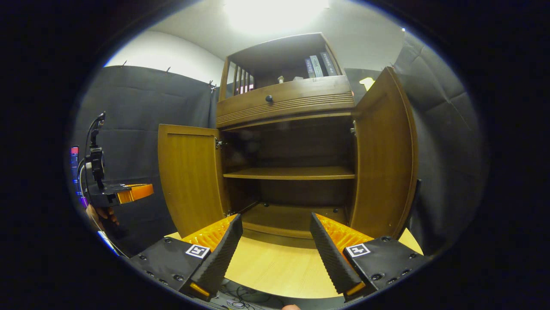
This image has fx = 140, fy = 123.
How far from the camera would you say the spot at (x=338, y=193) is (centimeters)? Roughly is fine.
75cm
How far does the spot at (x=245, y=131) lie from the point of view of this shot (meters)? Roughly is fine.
0.63m
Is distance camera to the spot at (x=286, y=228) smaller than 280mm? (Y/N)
N
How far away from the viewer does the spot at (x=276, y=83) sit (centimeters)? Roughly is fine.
89cm
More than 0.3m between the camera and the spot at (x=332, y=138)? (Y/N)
Y
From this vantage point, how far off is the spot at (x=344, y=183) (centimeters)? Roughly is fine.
74cm
